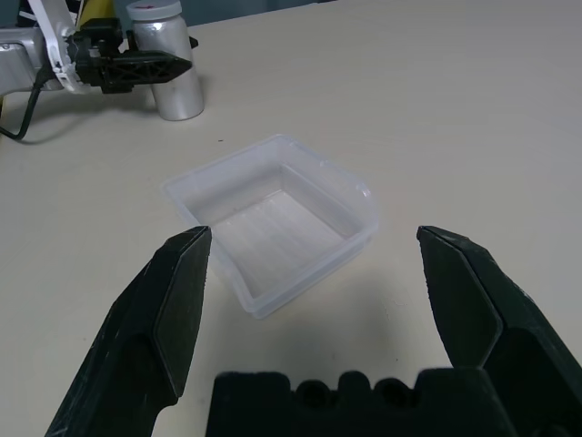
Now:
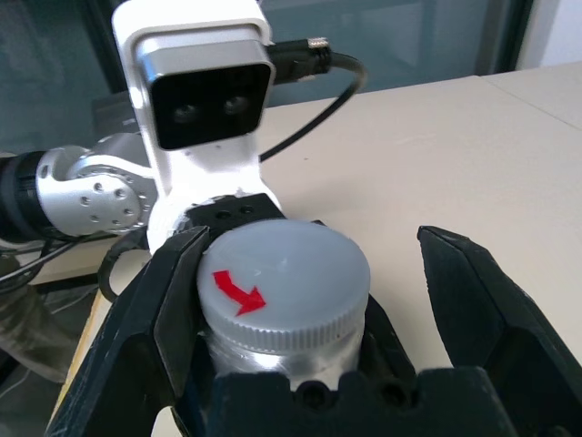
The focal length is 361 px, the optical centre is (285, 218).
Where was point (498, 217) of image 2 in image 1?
[338, 73]
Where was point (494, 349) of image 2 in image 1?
on the gripper
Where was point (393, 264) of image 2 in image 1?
[264, 111]
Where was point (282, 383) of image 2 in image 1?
on the gripper
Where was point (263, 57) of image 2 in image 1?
out of view
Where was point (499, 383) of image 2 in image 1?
on the gripper
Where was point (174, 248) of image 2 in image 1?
on the gripper
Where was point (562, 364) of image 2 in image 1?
on the gripper
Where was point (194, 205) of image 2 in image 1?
out of view
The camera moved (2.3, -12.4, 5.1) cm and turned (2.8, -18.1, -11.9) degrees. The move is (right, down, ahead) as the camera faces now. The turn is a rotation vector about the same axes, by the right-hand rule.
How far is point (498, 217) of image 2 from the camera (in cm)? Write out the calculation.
In image 1: (338, 73)
Lens distortion: small
Without the rotation = (338, 73) rotated by (-2.8, 18.1, 11.9) degrees = (493, 105)
Disparity in y = 105 - 217 = -112 px
Pixels from centre = 105 - 218 = -113 px
Depth = (focal length · move down - pixels from centre · move ahead) / disparity = (361 · (-12.4) - (-113) · 5.1) / (-112) = (-4476.4 - (-576.3)) / (-112) = -3900.1 / (-112) = 34.8 cm
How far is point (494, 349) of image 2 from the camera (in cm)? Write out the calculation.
In image 1: it moves with the camera, so can't triangulate
Depth by eye ≈ 7.8 cm
